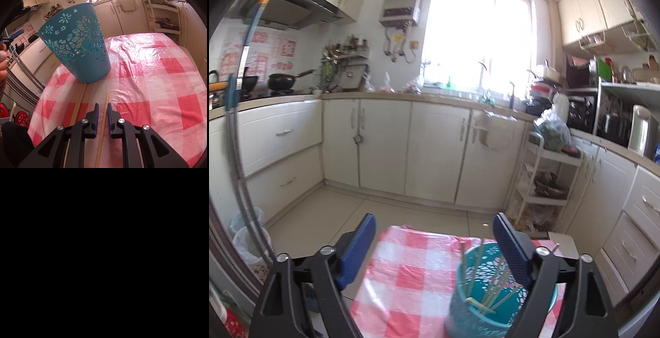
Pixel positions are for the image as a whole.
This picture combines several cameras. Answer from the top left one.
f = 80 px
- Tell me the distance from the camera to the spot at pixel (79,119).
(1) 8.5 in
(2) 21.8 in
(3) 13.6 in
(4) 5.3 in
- 4
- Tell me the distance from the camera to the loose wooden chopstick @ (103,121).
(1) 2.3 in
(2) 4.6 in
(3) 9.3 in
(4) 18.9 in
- 2
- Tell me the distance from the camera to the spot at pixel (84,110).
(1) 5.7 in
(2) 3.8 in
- 1
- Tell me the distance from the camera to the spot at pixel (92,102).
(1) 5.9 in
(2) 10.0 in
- 1
